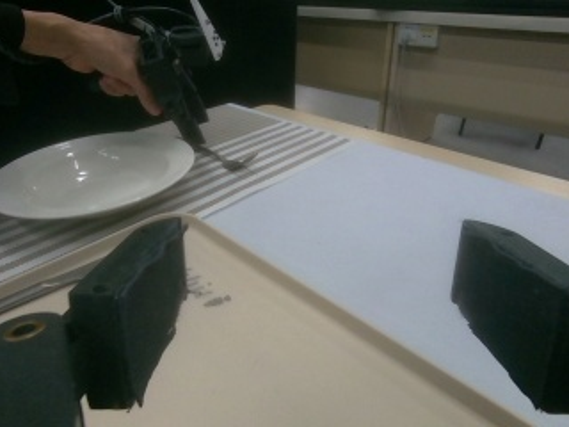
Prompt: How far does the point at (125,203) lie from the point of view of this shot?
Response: About 36.1 centimeters

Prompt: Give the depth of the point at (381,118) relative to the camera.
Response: About 156.5 centimeters

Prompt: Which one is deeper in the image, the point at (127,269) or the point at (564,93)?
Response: The point at (564,93)

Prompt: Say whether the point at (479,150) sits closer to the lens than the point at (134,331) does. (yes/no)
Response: No

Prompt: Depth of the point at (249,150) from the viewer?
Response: About 53.8 centimeters

